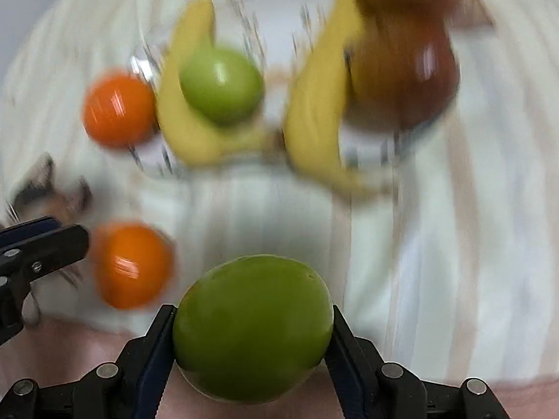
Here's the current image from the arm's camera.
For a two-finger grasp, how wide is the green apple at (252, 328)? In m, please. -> Probably around 0.052 metres.
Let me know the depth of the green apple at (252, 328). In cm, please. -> 8.2 centimetres.
